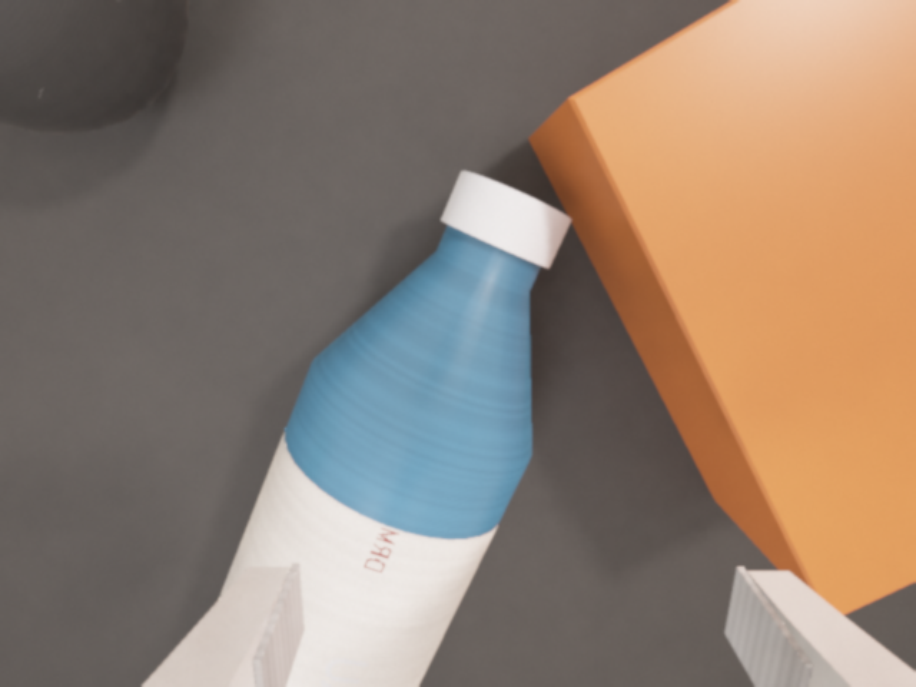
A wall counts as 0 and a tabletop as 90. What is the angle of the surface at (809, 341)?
90°
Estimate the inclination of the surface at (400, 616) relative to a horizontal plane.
24°
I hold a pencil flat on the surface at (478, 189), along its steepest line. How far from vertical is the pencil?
50°
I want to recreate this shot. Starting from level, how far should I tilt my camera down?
77°
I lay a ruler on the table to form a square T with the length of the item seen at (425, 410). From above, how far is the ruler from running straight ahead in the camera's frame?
67°
